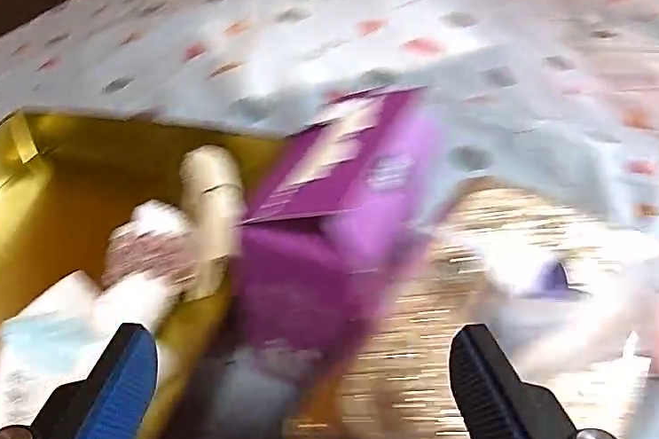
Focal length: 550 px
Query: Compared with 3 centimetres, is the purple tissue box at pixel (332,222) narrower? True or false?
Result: False
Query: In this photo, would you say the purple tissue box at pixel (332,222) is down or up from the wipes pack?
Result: up
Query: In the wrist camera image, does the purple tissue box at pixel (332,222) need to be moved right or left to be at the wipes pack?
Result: left
